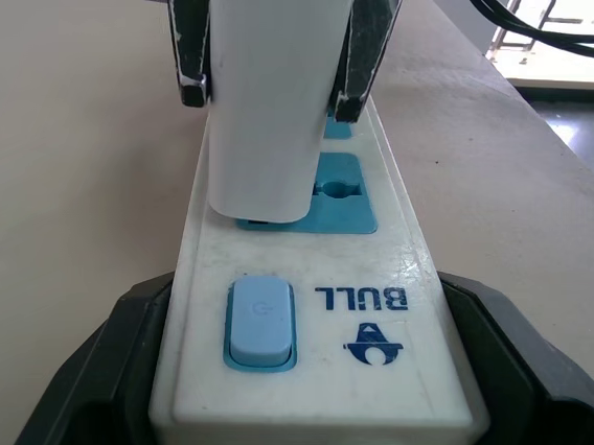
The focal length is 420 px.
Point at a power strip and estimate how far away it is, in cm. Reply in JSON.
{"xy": [385, 239], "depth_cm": 9.5}
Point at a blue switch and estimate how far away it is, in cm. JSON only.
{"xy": [261, 323], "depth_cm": 7.5}
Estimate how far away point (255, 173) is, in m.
0.087
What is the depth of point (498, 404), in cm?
6.6
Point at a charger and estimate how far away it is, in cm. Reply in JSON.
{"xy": [266, 124], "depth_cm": 7.6}
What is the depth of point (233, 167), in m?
0.087
